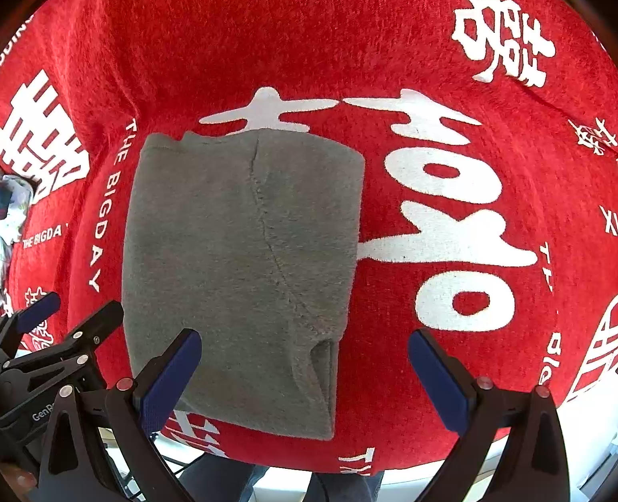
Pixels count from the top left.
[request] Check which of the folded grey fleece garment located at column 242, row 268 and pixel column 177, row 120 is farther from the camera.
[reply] Pixel column 177, row 120
